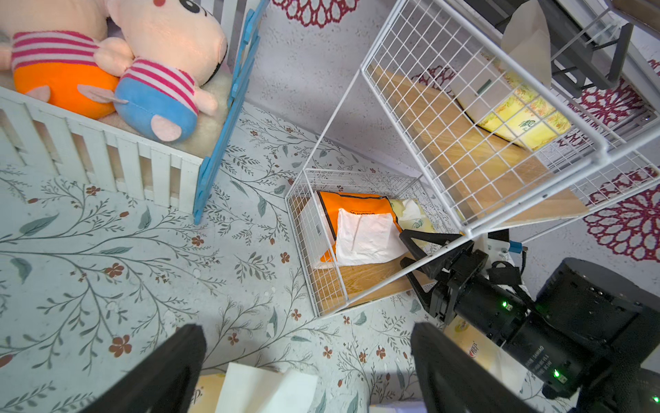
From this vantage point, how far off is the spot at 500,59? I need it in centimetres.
Around 14.5 cm.

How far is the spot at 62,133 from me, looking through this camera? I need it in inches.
It's about 9.2 in away.

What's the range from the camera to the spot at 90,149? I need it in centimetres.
24.8 cm or so.

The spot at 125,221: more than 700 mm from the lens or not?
No

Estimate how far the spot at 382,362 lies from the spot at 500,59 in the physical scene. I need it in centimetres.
About 36.1 cm apart.

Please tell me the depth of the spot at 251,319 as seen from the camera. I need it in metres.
Estimated at 0.294 m.

